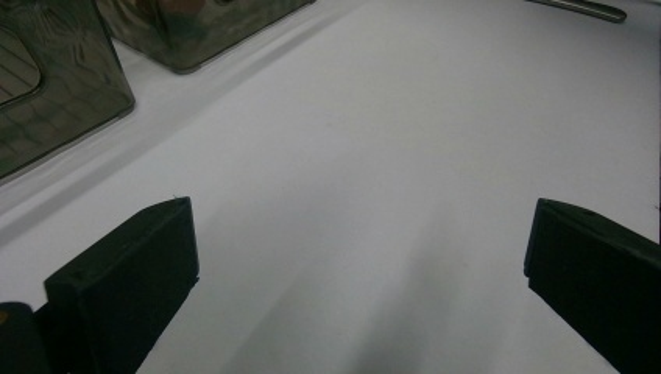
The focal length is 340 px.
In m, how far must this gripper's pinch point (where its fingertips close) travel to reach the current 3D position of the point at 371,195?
0.055

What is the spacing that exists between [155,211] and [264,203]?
79 mm

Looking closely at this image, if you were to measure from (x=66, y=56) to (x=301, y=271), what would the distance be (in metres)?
0.138

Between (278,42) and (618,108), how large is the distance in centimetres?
24.4

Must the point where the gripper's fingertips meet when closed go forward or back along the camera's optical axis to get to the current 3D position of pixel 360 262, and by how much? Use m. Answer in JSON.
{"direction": "forward", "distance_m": 0.031}

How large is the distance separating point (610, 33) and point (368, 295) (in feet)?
1.125

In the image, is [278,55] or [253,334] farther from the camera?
[278,55]

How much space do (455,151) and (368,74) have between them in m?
0.084

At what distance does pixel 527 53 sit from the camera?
0.271 meters

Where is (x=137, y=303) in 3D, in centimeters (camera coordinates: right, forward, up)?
(-3.8, 6.6, -2.3)

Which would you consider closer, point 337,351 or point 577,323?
point 577,323

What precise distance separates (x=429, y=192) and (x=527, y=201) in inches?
2.03

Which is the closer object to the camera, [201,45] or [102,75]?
[102,75]

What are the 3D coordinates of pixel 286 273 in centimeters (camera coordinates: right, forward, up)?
(-1.8, 13.9, -3.5)

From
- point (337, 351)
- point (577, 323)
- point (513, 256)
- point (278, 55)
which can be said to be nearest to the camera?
point (577, 323)

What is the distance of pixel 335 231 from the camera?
6.02 inches

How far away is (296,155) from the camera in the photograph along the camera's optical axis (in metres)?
0.180

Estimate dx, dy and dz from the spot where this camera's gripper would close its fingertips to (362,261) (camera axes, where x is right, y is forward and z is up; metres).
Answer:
(0.004, 0.031, -0.024)

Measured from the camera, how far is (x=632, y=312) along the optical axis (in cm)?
6.0

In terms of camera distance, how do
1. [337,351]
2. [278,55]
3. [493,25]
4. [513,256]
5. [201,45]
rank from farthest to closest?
[493,25] → [278,55] → [201,45] → [513,256] → [337,351]

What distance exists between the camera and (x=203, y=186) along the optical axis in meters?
0.162

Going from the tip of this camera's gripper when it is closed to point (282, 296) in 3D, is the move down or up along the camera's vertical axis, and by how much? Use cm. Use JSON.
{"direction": "down", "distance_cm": 3.5}

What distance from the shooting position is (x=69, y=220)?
0.145 meters

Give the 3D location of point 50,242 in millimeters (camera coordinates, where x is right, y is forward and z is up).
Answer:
(-116, 139, -23)

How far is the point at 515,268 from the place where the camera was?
0.148 m

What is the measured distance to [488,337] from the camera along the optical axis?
0.424 ft

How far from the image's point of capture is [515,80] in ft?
0.800
